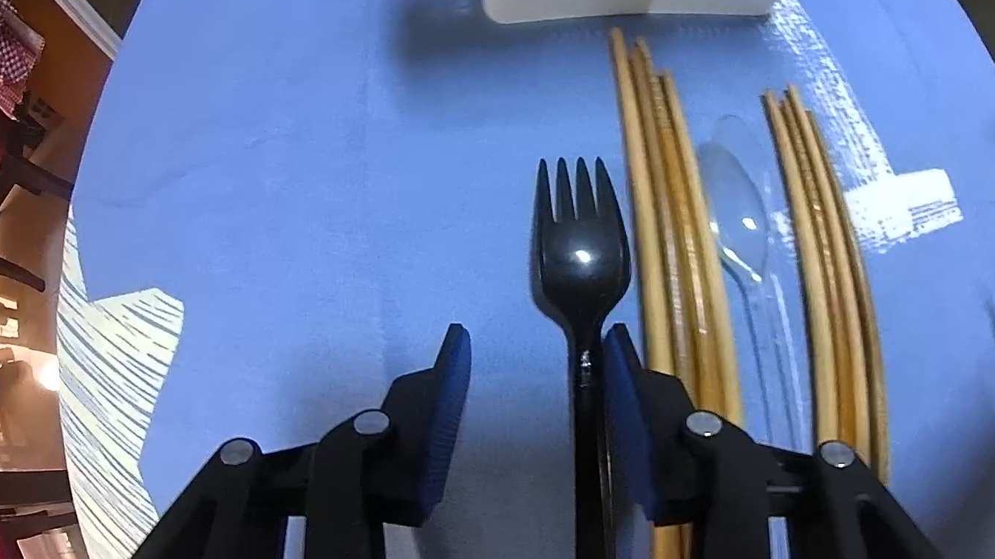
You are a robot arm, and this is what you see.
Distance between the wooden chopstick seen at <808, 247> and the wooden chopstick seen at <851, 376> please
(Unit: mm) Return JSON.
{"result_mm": 49}
